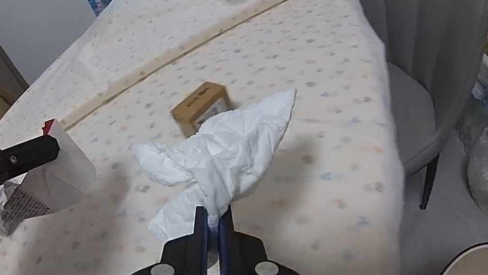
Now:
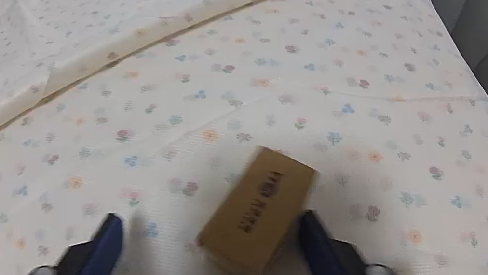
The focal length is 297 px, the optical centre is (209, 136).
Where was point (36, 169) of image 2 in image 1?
[103, 130]
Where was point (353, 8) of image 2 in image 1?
[283, 19]
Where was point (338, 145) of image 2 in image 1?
[252, 85]
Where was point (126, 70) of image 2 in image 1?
[150, 80]
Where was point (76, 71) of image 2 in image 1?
[123, 84]
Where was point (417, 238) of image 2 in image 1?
[294, 113]
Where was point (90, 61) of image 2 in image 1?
[130, 77]
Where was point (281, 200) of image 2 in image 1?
[202, 94]
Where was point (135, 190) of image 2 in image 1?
[153, 123]
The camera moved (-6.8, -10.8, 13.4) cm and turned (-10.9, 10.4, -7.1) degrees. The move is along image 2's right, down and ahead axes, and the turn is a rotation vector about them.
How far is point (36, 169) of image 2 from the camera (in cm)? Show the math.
Match in image 1: (103, 130)
Lens distortion: too large to triangulate
Depth by eye: about 16.5 cm
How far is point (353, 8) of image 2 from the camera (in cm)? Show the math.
Match in image 1: (283, 19)
Lens distortion: too large to triangulate
Depth by eye: about 22.1 cm
